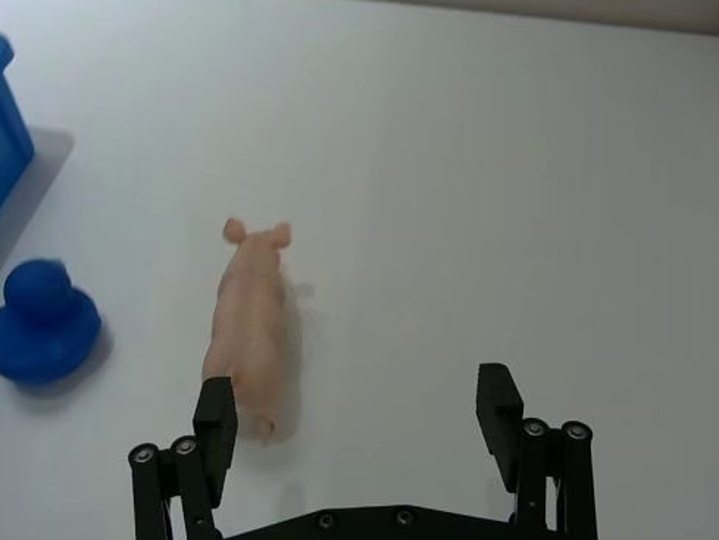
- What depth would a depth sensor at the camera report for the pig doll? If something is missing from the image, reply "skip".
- 0.234 m
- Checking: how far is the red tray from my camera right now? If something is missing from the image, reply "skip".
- skip
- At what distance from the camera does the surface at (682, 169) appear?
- 0.389 m
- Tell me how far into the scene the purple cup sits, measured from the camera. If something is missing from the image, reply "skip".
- skip
